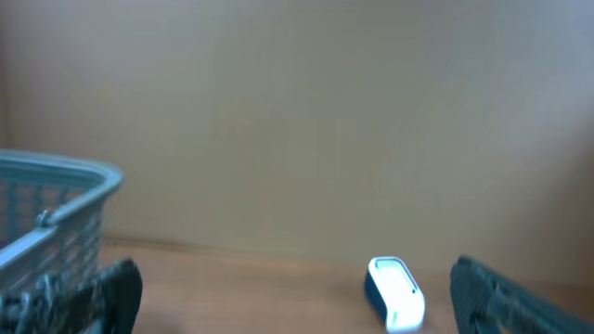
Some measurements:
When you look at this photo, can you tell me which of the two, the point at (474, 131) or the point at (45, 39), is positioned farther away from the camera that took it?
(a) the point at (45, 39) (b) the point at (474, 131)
b
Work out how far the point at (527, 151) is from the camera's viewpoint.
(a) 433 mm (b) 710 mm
b
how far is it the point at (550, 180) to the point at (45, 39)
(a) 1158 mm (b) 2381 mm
a
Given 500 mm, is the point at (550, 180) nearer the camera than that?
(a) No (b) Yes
a
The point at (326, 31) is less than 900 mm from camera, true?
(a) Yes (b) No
a
